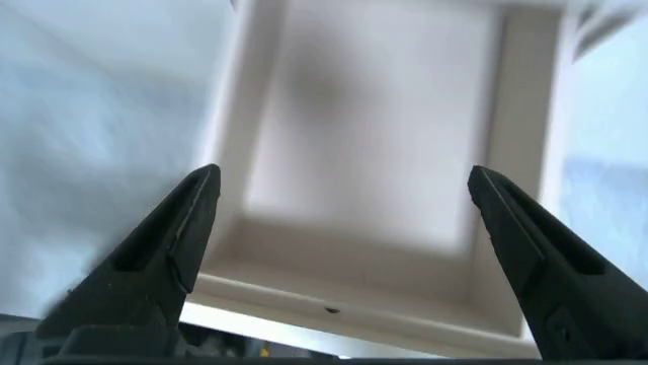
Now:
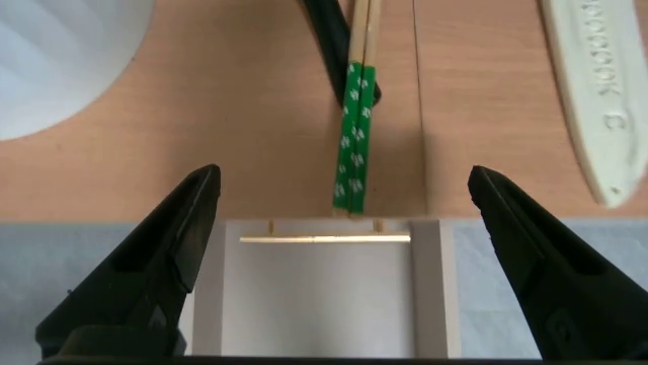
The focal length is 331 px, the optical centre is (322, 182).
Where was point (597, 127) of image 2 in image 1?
out of view
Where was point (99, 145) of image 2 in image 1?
out of view
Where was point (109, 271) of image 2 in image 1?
on the gripper
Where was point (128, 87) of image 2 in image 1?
out of view
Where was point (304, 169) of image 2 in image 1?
out of view
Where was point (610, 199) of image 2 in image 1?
out of view
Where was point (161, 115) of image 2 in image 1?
out of view
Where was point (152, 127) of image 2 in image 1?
out of view
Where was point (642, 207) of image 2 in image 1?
out of view
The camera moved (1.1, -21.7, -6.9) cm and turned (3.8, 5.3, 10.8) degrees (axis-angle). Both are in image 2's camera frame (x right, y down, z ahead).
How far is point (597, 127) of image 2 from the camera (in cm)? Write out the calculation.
In image 1: out of view, so can't triangulate
Depth ≈ 16.9 cm
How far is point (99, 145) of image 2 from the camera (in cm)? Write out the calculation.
In image 1: out of view, so can't triangulate
Depth ≈ 16.6 cm
